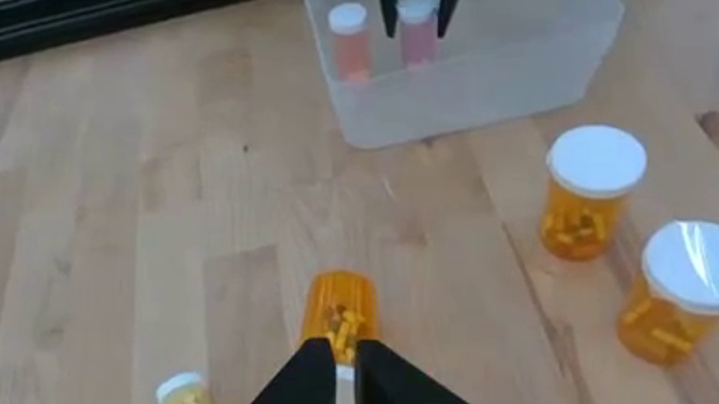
If both were the same real size, which would look smaller in the photo: the big white cap seen at <702, 265> or the small pinkish bottle seen at <418, 4>?
the small pinkish bottle

In a depth visualization where nearer surfaces are drawn brighter, which would appear brighter, the small pinkish bottle seen at <418, 4> or the big white cap seen at <702, 265>?
the big white cap

Would a person facing the camera see the big white cap seen at <702, 265> to the left of the small pinkish bottle seen at <418, 4>?
yes

In a y-up frame laid over the photo, is the y component of the offset vector from the small orange medicine bottle seen at <342, 303> toward the small pinkish bottle seen at <418, 4> negative or positive?
positive

Suppose the big white cap seen at <702, 265> stays put and the small orange medicine bottle seen at <342, 303> gets nudged toward it. Seen from the camera, does the small orange medicine bottle seen at <342, 303> slide right or left?
right

